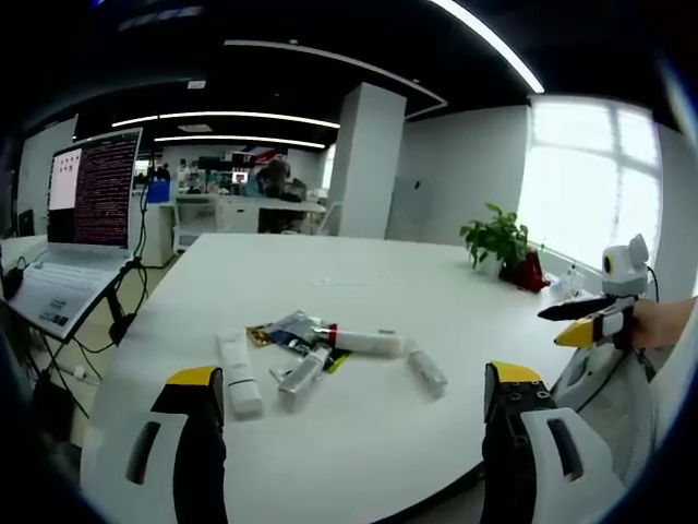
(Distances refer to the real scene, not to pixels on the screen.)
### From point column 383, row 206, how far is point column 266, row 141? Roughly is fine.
4.2 m

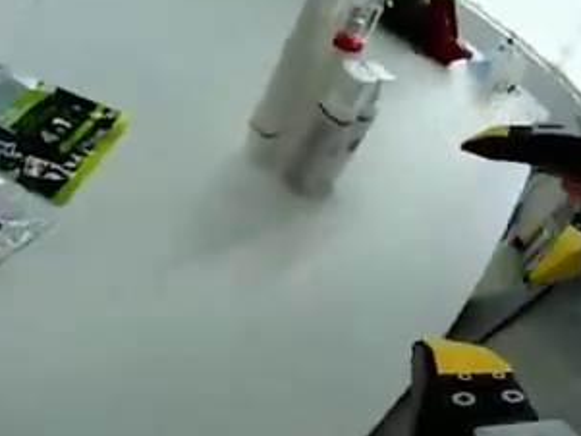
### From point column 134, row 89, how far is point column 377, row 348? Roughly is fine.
0.3 m

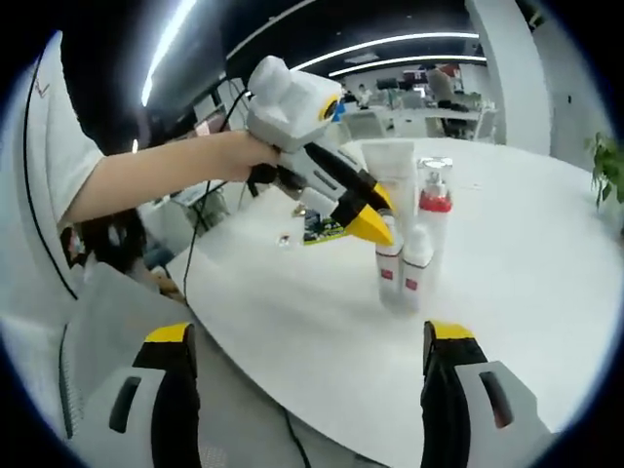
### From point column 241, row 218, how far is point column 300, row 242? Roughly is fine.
0.3 m

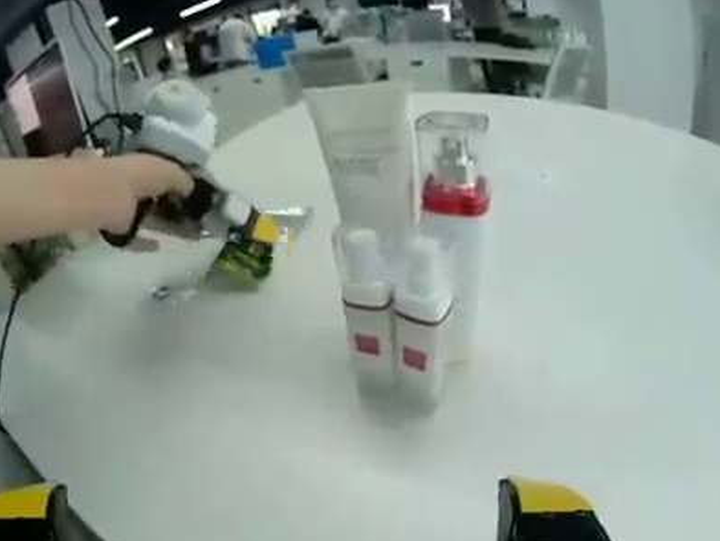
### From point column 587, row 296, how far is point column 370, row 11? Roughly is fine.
5.5 m

